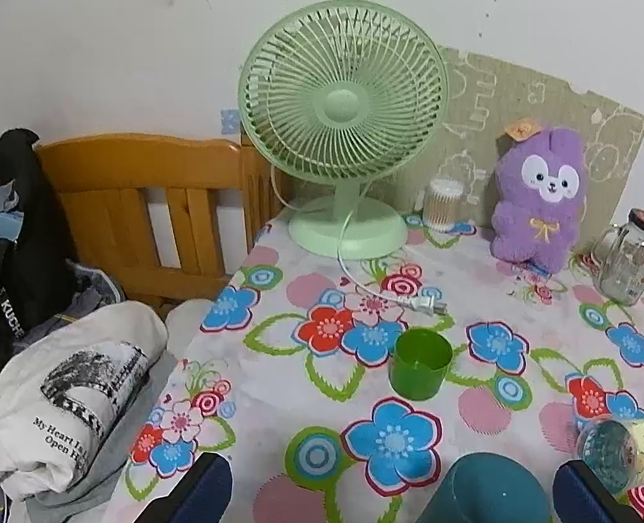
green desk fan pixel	(345, 121)
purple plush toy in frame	1
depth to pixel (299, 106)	0.37 meters
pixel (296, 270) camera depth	0.49 meters
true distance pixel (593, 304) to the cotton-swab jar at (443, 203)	0.27 meters
